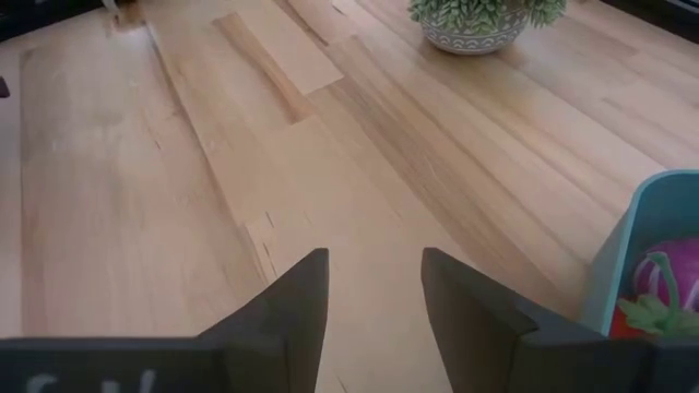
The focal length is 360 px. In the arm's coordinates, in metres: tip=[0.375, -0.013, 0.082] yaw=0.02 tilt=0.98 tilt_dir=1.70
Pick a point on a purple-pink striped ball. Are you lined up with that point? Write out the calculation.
Purple-pink striped ball: pixel (685, 260)
Going straight down, the gripper lands at: (394, 336)
Error right in the image ≈ 0.129 m
Error up in the image ≈ 0.018 m
Image right, in the arm's axes = (cos(yaw), sin(yaw)) = (cos(0.02), sin(0.02)) = (1.000, 0.020)
Image up, in the arm's axes = (-sin(yaw), cos(yaw)) = (-0.020, 1.000)
Move = error right × image right + error up × image up = 0.129 × (1.000, 0.020) + 0.018 × (-0.020, 1.000) = (0.129, 0.021) m
Target = tip + move = (0.375, -0.013) + (0.129, 0.021) = (0.504, 0.008) m
Length of the move = √(0.129² + 0.021²) = 0.131 m
Lined up (within 0.02 m)? 0.131 ≥ 0.02, so no
